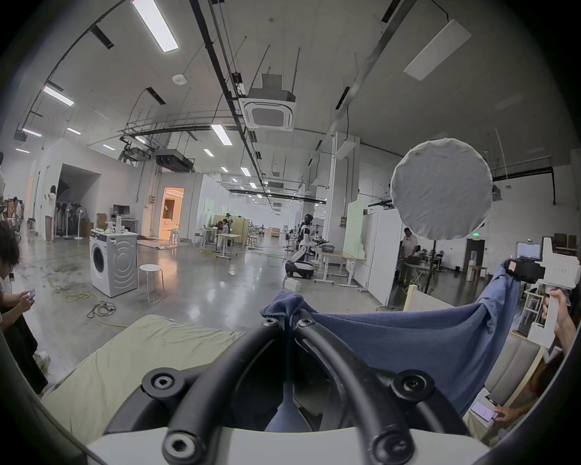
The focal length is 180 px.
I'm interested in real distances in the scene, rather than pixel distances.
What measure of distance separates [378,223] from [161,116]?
27.613 feet

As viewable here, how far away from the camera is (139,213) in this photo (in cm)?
536.2

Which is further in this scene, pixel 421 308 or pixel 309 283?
pixel 309 283

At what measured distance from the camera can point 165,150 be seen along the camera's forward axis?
16.430 ft

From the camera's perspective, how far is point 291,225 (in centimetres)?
739.7

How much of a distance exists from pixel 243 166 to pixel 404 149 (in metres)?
6.940

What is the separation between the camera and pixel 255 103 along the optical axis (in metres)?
2.477

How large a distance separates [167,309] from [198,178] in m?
5.943

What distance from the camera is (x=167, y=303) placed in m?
1.906

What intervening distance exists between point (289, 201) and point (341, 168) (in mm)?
2601

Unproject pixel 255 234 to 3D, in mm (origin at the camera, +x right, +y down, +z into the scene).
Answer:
(-1448, 82, 7172)

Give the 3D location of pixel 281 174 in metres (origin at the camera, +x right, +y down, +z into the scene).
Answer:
(-0.439, -2.718, 7.960)

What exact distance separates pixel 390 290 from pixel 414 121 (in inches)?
210.23

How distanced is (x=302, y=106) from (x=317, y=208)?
4.194 metres

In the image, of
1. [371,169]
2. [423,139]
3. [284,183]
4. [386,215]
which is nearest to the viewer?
[386,215]

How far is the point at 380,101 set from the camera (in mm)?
3740

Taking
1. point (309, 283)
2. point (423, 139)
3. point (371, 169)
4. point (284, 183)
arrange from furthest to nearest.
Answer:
point (284, 183), point (371, 169), point (423, 139), point (309, 283)

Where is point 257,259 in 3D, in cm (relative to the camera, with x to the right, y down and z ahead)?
(-108.7, 91.3, 576.1)

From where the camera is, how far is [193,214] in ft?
20.596

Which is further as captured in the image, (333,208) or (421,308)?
(333,208)

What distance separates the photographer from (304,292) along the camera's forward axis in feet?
10.800

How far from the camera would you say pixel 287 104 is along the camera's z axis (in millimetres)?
2493

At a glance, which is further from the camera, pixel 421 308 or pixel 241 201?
pixel 241 201
